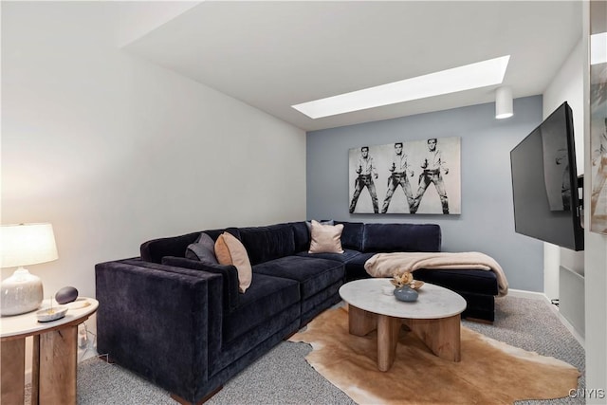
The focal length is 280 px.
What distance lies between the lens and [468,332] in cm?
237

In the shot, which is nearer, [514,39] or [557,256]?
[514,39]

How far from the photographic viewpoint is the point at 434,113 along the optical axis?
3848 mm

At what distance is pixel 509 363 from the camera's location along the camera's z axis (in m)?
1.90

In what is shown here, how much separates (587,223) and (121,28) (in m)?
3.19

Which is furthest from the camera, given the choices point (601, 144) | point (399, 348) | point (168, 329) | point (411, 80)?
point (411, 80)

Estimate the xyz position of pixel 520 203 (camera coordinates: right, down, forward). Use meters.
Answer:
(1.81, 0.01, 2.32)

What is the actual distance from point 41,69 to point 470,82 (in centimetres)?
392

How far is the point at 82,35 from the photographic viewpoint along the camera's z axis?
207cm

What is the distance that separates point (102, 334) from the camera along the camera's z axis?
1946 mm

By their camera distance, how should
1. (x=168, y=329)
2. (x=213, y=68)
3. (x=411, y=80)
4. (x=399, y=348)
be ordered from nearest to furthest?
(x=168, y=329), (x=399, y=348), (x=213, y=68), (x=411, y=80)

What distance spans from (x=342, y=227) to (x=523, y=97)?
2.69 meters

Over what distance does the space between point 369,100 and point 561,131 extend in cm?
253

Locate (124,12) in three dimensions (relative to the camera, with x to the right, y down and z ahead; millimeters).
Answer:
(-1431, -1518, 2221)

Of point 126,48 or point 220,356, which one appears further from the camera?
point 126,48

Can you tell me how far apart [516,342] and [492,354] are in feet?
1.15

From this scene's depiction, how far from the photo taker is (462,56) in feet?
7.97

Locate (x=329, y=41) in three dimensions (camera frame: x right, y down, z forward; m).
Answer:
(0.21, -1.28, 2.21)

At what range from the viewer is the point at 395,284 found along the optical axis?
7.00 feet

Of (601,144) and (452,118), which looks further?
(452,118)

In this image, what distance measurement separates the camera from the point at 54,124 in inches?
75.9

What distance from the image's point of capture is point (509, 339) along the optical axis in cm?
225

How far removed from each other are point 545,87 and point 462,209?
62.7 inches
